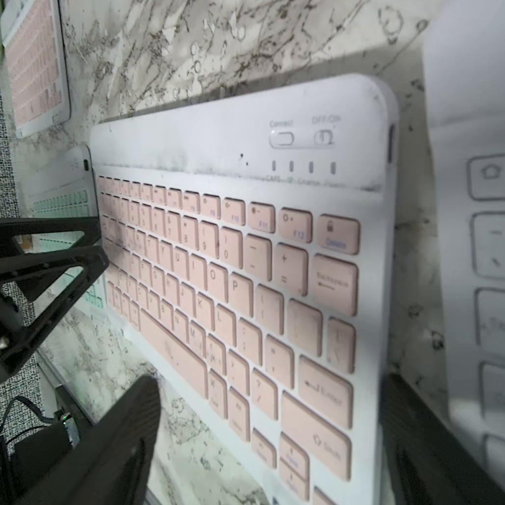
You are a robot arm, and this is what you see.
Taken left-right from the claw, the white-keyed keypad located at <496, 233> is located 53 millimetres to the right.
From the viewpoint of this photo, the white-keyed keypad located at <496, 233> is 77 millimetres away.
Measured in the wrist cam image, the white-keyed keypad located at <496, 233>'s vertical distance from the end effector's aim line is 49 millimetres up.
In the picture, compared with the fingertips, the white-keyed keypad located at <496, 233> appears higher.
